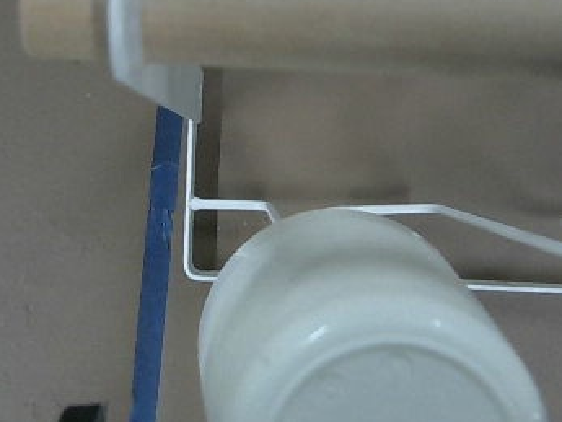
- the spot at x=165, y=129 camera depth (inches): 11.1
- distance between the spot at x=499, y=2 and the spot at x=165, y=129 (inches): 7.4
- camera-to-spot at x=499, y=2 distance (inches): 4.3
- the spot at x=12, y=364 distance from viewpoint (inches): 11.3
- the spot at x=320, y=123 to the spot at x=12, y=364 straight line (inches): 5.7
